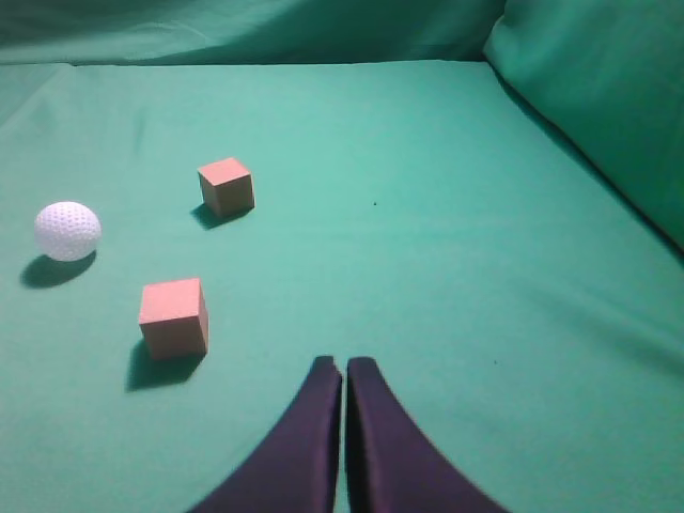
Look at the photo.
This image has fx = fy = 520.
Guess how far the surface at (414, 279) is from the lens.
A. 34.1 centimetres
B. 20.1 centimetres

A. 34.1 centimetres

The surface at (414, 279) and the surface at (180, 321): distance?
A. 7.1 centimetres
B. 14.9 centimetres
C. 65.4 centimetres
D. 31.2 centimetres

B. 14.9 centimetres

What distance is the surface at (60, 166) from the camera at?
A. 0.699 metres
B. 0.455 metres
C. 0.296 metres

B. 0.455 metres

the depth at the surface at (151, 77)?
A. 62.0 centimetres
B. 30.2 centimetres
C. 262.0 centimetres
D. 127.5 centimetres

A. 62.0 centimetres

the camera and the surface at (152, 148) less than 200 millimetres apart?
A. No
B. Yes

A. No

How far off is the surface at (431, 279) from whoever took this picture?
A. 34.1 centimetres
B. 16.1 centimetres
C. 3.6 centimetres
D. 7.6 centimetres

A. 34.1 centimetres

